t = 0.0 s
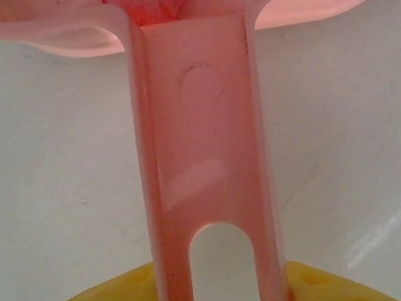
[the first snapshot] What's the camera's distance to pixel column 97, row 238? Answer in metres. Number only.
0.132

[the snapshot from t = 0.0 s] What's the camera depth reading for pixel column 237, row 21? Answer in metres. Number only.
0.079

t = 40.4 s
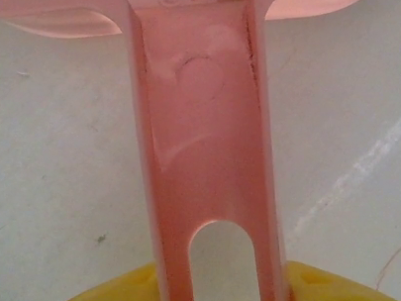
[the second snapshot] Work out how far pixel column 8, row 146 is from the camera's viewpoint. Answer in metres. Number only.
0.110

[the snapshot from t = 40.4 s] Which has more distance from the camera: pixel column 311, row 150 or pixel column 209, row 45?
pixel column 311, row 150

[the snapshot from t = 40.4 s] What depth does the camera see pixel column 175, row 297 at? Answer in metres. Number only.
0.076

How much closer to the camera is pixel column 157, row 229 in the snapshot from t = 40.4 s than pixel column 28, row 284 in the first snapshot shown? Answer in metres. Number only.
0.062

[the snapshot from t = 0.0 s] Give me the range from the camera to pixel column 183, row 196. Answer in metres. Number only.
0.079

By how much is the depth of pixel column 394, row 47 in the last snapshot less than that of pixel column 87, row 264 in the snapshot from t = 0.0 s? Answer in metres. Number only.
0.021

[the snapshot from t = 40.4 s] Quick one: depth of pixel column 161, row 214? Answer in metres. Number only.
0.079

